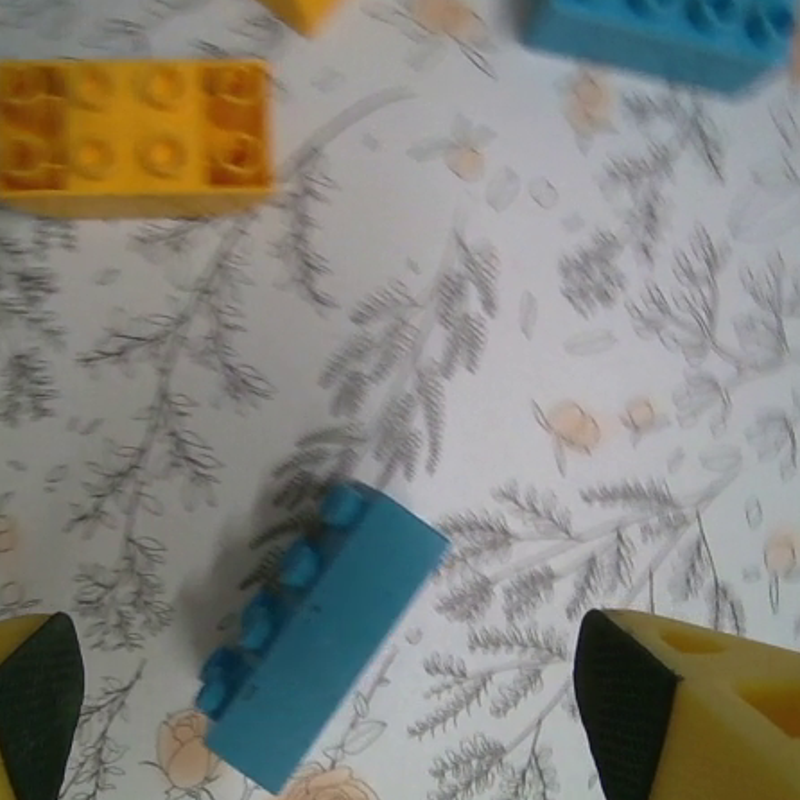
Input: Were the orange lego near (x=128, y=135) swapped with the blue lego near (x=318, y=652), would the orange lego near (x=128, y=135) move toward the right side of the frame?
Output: yes
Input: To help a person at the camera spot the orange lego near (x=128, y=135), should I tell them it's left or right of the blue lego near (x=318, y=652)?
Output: left
